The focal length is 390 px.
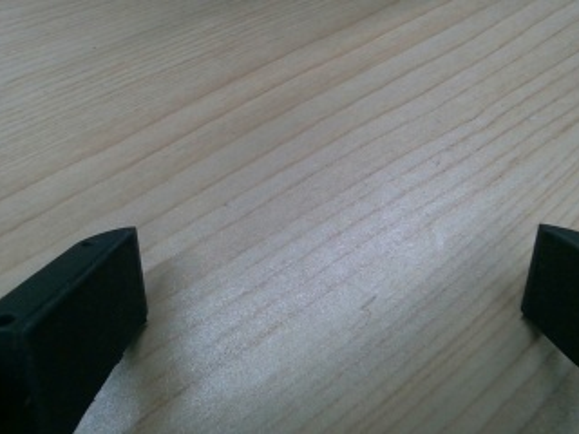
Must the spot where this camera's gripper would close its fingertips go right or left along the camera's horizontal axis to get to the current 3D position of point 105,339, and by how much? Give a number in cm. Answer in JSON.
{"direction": "left", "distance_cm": 4.7}

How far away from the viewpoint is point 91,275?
0.073 m

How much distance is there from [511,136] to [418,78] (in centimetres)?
4.8

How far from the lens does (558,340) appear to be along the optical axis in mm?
91

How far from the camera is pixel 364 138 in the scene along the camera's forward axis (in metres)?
0.163

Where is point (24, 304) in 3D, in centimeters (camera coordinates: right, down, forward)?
(-4.1, 1.4, 6.1)

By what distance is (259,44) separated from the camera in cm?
18.9

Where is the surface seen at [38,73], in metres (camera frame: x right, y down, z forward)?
(-0.115, -0.066, 0.180)

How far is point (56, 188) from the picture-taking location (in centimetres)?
15.1

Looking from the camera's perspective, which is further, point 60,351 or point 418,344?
point 418,344

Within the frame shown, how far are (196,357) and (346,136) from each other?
102mm

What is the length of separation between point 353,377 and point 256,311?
37 millimetres

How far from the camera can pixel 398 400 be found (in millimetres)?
117

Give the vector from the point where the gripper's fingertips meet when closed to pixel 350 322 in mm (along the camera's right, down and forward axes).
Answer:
(10, 27, 15)

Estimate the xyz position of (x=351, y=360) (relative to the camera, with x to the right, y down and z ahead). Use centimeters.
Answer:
(2.0, 4.5, 12.3)

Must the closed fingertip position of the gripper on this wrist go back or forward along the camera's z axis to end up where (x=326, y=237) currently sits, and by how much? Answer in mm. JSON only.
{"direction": "forward", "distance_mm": 29}

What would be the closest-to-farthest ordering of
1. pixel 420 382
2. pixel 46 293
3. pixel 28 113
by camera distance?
pixel 46 293
pixel 420 382
pixel 28 113

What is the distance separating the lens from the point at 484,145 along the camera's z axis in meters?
0.163

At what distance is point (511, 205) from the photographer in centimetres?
15.0

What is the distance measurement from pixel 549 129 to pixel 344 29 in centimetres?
10.5

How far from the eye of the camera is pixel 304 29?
0.195m

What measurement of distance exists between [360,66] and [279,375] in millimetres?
140

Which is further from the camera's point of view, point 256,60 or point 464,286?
point 256,60

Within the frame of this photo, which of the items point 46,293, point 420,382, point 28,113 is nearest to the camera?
point 46,293

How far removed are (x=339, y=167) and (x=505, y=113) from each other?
0.081 m

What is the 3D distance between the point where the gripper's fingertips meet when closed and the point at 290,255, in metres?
0.028
